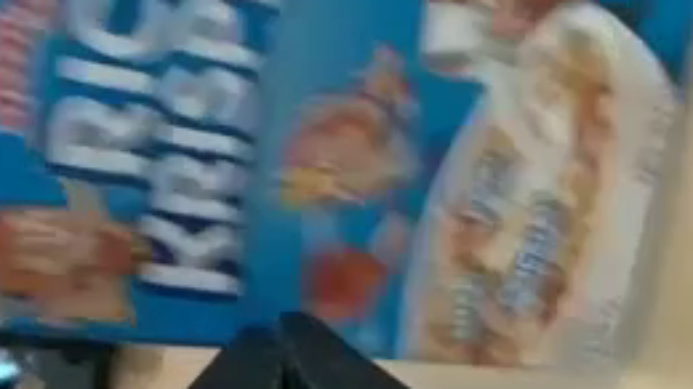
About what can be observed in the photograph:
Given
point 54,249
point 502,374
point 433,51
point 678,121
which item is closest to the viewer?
point 54,249

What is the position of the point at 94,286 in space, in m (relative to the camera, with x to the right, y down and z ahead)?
(-0.031, 0.011, 0.102)

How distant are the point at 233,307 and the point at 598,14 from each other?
72 millimetres

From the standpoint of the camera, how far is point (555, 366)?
15.0cm

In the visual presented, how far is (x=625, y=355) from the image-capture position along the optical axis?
15.7 centimetres

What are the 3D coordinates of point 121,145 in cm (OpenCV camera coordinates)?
(-2.7, -0.6, 10.1)

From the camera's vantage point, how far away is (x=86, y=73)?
97mm

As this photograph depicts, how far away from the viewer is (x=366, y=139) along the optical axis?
0.394ft

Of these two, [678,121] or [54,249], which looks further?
[678,121]

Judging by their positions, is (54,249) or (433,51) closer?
(54,249)

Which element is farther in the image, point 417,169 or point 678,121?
point 678,121

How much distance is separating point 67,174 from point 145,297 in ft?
0.063

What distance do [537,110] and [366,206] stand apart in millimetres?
32

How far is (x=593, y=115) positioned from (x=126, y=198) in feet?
0.252

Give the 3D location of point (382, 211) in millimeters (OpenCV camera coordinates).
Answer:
(4, 2, 124)

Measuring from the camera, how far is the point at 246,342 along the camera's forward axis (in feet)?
0.301

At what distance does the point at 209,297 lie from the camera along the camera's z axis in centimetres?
11.2

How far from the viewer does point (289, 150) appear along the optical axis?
114 millimetres

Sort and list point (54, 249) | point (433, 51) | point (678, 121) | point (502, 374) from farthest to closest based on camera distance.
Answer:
point (502, 374)
point (678, 121)
point (433, 51)
point (54, 249)

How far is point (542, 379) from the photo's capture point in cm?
16.9

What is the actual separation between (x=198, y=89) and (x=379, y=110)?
2.7 cm

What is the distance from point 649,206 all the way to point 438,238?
0.043 m

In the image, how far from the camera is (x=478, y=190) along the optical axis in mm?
133
